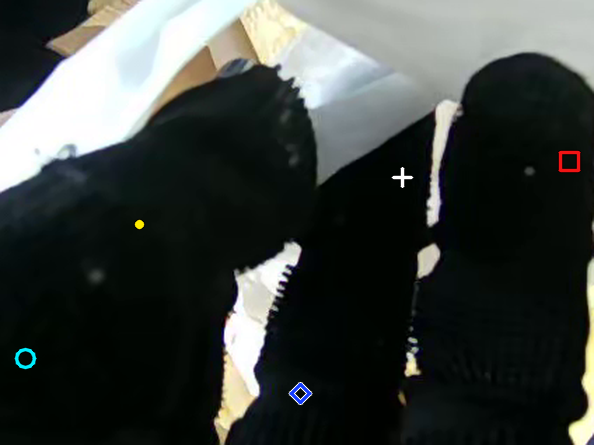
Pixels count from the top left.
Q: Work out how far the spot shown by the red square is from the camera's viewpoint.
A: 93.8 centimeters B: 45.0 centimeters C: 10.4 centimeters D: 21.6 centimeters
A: C
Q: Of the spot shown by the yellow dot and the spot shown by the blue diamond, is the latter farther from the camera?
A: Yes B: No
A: A
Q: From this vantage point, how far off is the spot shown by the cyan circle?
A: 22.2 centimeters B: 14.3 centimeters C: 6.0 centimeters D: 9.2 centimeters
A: C
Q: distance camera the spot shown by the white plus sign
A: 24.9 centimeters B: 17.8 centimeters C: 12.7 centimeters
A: C
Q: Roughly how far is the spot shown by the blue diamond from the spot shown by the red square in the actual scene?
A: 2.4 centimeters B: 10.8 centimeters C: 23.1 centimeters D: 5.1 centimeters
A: D
